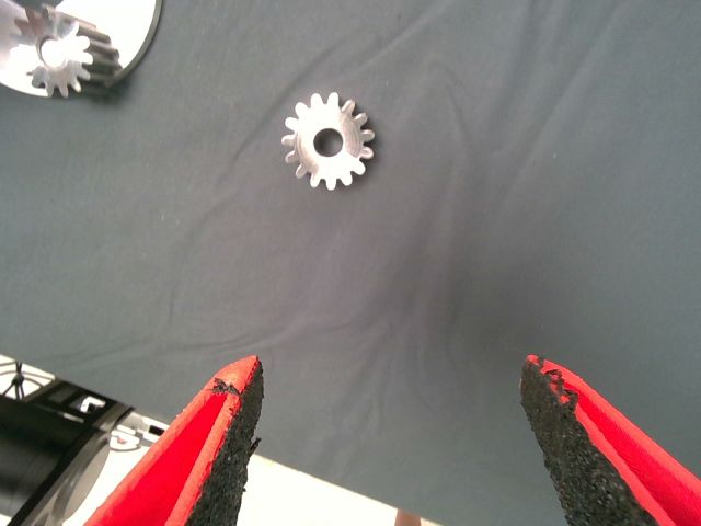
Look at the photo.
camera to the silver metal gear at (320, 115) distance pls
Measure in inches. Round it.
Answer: 9
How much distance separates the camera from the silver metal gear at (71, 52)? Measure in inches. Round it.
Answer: 9
